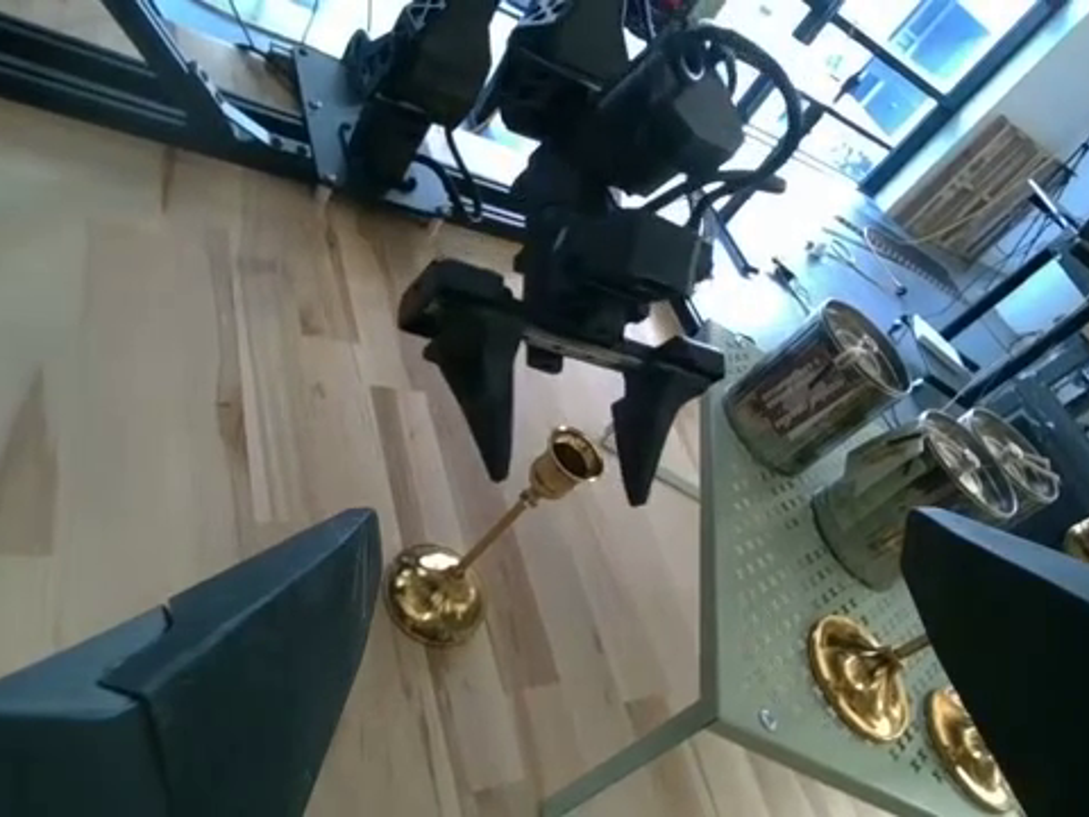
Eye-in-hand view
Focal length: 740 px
Question: Measure longest side of the grey-silver cup located at (829,377). Reply in plain English.
Answer: around 4.4 inches

Question: How far away from the viewer does the grey-silver cup located at (829,377) sit? Reply in plain English.
Answer: Roughly 16.9 inches from the viewpoint.

Question: Hey, how wide's the grey-silver cup located at (829,377)? Reply in plain English.
Answer: I'd say 2.7 inches.

